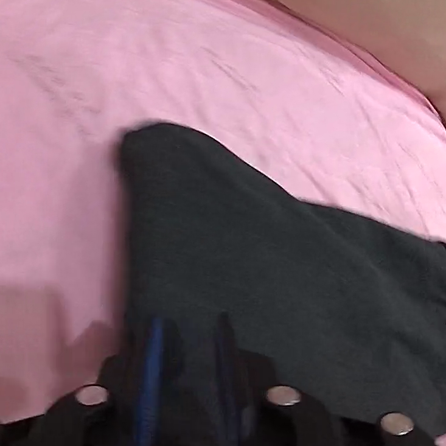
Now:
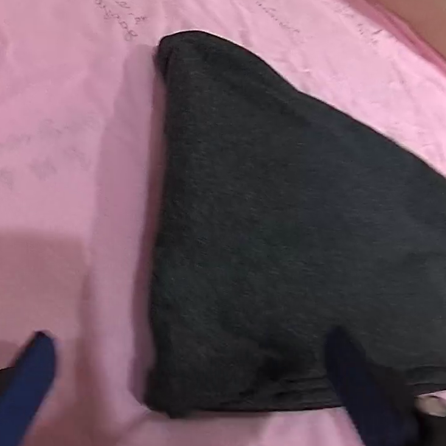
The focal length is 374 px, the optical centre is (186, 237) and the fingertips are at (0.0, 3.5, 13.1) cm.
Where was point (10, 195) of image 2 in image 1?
out of view
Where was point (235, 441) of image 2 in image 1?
out of view
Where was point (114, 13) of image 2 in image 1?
[67, 108]
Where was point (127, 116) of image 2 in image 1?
[83, 228]
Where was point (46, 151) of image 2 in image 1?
[8, 277]
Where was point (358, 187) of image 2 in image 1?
[322, 275]
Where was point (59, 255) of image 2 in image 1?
[27, 380]
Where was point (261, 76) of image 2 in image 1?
[219, 164]
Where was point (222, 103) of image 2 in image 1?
[179, 201]
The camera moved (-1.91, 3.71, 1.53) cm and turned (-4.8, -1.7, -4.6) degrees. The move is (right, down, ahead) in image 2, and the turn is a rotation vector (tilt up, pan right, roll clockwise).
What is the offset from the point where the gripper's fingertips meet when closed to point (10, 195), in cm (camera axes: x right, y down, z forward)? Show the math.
Same point in image 1: out of view, so can't triangulate
Estimated depth: about 14.0 cm
Right of the camera: about -7.2 cm
Down from the camera: about -1.7 cm
Offset = (right, down, depth) - fingertips = (-7.2, -1.7, 14.0) - (0.0, 3.5, 13.1) = (-7.2, -5.2, 0.9) cm
Between the fingers? no
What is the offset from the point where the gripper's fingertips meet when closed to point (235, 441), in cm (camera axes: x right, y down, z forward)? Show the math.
Same point in image 1: out of view, so can't triangulate
Estimated depth: about 14.0 cm
Right of the camera: about 2.0 cm
Down from the camera: about 8.6 cm
Offset = (right, down, depth) - fingertips = (2.0, 8.6, 14.0) - (0.0, 3.5, 13.1) = (2.0, 5.1, 0.9) cm
Between the fingers? no
